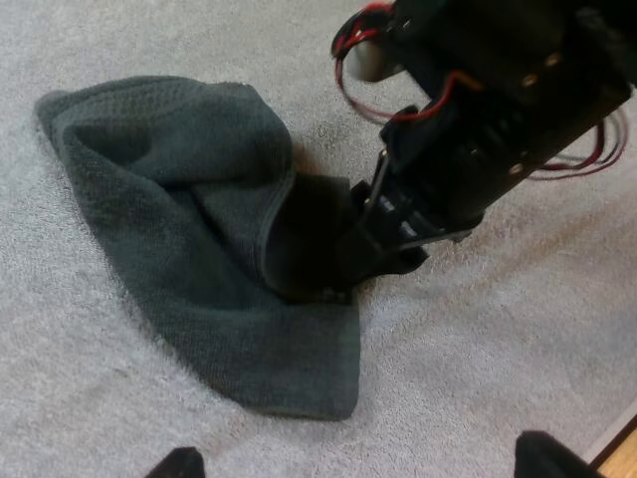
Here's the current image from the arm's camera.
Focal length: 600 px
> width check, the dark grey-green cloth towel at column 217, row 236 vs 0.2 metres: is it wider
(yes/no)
no
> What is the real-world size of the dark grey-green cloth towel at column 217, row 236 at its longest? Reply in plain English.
Estimated 0.243 metres.
